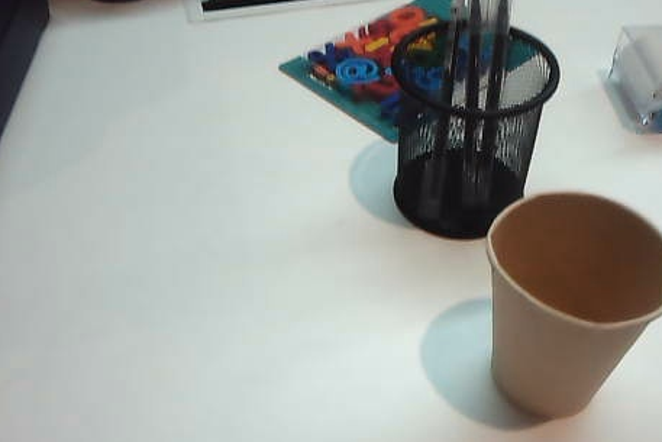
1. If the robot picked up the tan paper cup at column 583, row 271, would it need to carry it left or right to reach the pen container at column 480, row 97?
left
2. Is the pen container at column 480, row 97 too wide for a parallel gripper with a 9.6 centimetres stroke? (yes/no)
No
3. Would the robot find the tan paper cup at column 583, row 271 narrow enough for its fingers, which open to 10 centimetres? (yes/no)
Yes
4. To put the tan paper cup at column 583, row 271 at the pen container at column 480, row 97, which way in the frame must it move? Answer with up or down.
up
